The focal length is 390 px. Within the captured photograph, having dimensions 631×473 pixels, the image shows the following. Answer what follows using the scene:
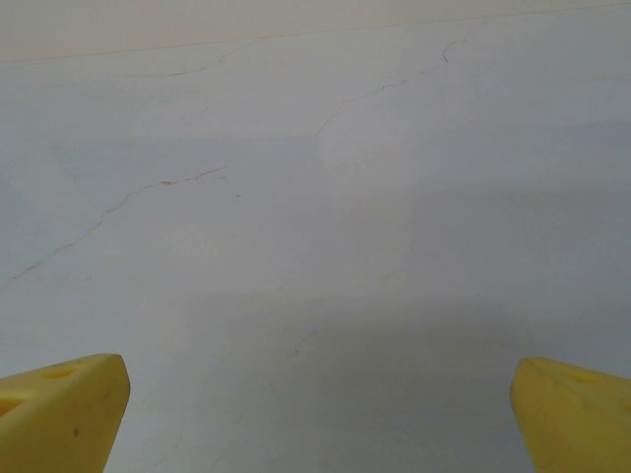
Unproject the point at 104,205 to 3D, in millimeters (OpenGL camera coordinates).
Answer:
(-146, 22, -269)

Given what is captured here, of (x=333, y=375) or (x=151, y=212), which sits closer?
(x=333, y=375)

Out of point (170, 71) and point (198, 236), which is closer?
point (198, 236)

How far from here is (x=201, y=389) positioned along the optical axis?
0.17 metres

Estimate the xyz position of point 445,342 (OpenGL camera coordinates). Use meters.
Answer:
(0.059, -0.047, -0.172)

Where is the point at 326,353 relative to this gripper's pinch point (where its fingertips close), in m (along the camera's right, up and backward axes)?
(0.005, -0.020, -0.083)

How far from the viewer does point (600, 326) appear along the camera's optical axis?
167 millimetres

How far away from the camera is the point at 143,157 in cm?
30.0

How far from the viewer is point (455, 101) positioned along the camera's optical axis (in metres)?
0.29

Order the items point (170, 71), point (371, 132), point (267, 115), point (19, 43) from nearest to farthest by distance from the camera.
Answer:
point (371, 132) < point (267, 115) < point (170, 71) < point (19, 43)

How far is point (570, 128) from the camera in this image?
0.25 m

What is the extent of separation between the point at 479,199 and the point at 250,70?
25.2 cm

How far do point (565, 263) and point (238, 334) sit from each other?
165mm

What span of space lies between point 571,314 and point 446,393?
0.228 ft

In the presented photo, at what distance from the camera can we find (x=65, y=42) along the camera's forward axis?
0.44 meters

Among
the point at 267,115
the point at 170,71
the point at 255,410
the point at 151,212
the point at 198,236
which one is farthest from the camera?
the point at 170,71

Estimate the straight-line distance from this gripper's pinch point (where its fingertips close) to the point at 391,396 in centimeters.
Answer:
8.1

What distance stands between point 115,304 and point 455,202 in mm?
200

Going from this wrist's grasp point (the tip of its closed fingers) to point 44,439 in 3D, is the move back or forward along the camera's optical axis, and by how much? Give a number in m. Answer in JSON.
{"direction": "back", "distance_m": 0.026}

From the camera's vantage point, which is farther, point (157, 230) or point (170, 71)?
point (170, 71)

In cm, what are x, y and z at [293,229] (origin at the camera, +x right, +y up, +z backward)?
(-1.2, 0.4, -22.9)

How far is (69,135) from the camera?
33.8 centimetres

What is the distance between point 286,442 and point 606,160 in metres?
0.24

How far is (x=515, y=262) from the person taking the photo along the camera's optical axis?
0.635ft

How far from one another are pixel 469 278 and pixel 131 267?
0.617 feet

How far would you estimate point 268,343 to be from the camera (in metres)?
0.18

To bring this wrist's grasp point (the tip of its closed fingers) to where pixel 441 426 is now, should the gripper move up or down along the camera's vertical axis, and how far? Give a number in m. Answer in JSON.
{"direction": "down", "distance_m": 0.041}
